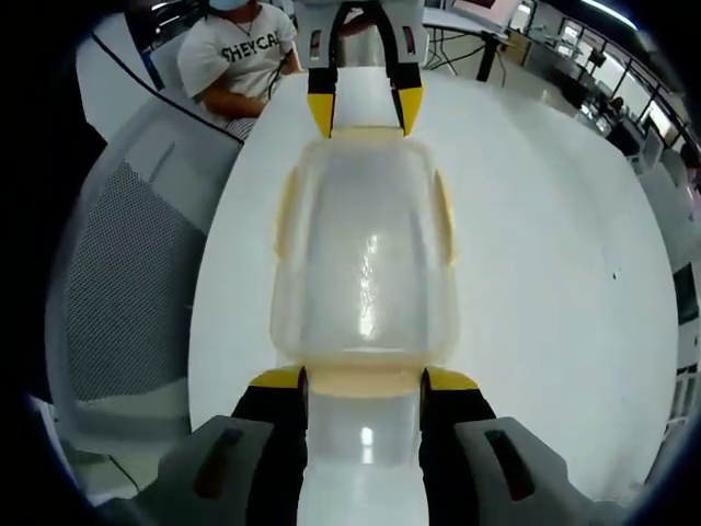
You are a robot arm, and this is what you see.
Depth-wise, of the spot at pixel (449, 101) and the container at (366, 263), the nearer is the container at (366, 263).
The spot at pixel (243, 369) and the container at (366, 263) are 0.153 meters apart.
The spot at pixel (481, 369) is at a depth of 0.178 meters.
